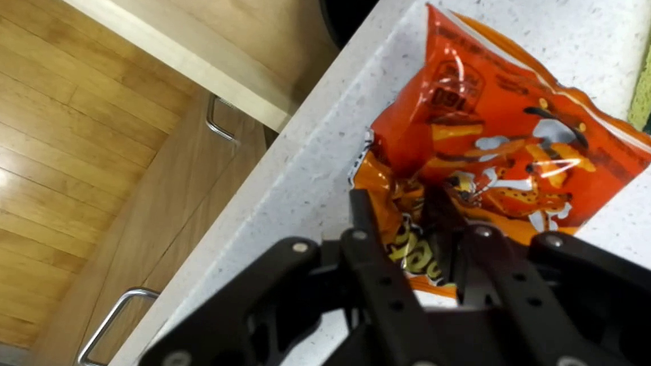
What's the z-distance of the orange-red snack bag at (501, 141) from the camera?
about 0.144 m
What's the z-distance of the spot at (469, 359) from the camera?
about 0.084 m
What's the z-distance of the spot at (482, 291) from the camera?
about 0.111 m
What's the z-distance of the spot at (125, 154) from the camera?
about 1.030 m
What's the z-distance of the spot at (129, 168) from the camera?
about 1.050 m
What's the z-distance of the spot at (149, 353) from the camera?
about 0.084 m
